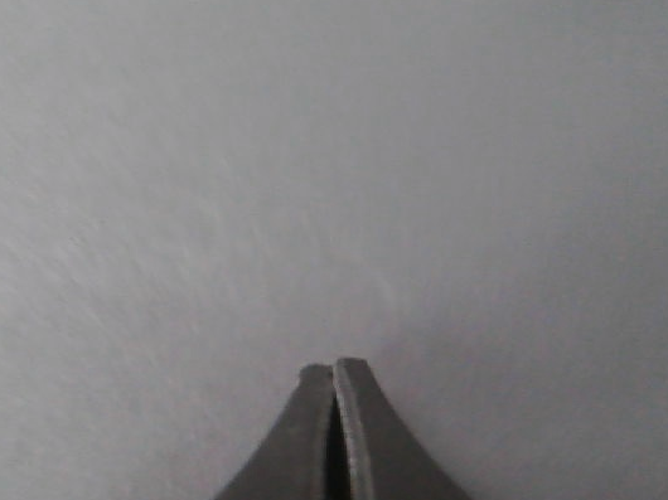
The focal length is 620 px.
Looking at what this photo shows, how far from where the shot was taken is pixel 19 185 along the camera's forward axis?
7.17 inches

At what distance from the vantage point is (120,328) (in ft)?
0.556

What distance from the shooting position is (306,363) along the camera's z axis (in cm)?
17.5

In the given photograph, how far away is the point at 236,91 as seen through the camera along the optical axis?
0.210 m

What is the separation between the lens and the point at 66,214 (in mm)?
180

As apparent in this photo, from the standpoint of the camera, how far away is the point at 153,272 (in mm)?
177

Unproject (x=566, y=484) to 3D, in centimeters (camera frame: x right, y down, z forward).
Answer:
(6.4, 6.5, 17.6)

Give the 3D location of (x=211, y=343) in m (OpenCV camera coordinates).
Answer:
(-0.034, 0.026, 0.172)

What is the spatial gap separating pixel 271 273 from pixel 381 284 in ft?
0.109

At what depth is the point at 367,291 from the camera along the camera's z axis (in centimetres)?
18.7

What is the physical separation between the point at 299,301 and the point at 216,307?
0.079 feet

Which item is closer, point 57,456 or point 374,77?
point 57,456

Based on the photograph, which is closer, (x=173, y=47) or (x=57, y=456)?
(x=57, y=456)

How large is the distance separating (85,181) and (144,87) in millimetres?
40

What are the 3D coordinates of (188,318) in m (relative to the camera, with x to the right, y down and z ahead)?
(-0.041, 0.019, 0.174)

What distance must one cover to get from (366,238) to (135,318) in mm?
72

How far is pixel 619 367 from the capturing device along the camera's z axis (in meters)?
0.190

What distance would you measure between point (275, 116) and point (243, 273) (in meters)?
0.058

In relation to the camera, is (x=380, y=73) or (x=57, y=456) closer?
(x=57, y=456)

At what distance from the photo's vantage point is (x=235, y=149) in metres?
0.199

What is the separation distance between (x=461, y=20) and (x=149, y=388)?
0.589 feet
